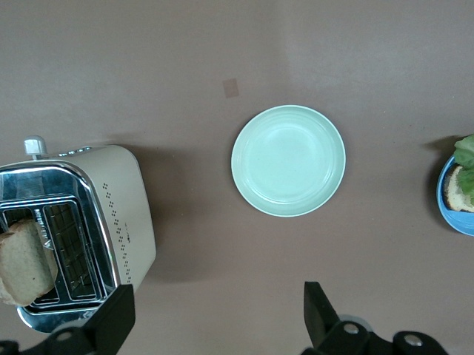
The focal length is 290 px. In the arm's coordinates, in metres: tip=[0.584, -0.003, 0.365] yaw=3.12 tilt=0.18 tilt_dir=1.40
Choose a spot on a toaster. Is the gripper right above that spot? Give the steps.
Toaster: pixel (122, 214)
Going straight down, the gripper lands at: (238, 163)
Offset right in the image ~ -0.166 m
Offset up in the image ~ -0.051 m
Image right, in the arm's axes = (cos(yaw), sin(yaw)) = (cos(3.12), sin(3.12)) = (-1.000, 0.022)
Image up, in the arm's axes = (-sin(yaw), cos(yaw)) = (-0.022, -1.000)
Move = offset right * image right + offset up * image up = -0.166 * (-1.000, 0.022) + (-0.051) * (-0.022, -1.000) = (0.167, 0.047) m
Goal = tip + move = (0.584, -0.003) + (0.167, 0.047) = (0.751, 0.044) m
Length of the move = sqrt(0.167**2 + 0.047**2) = 0.173 m
Lined up (within 0.02 m)? 0.173 >= 0.02, so no
